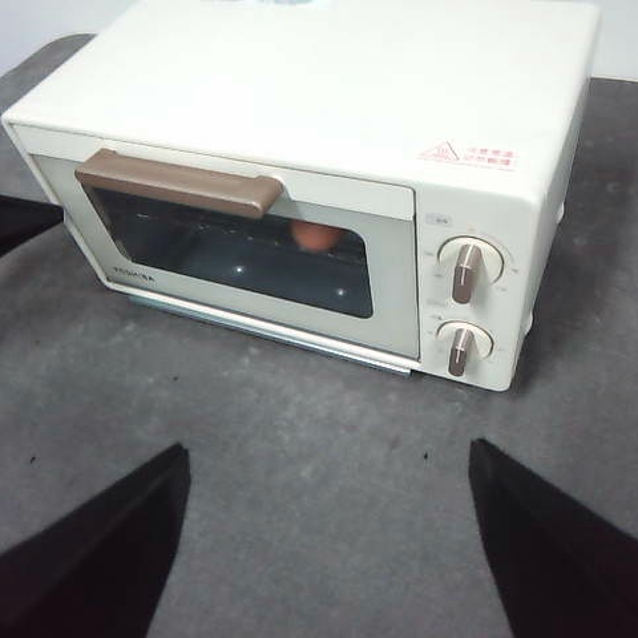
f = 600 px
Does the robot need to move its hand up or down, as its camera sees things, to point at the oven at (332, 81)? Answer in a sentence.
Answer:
In my own camera frame, to point at the oven at (332, 81) I have to go up.
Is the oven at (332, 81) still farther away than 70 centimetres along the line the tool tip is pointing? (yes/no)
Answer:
No
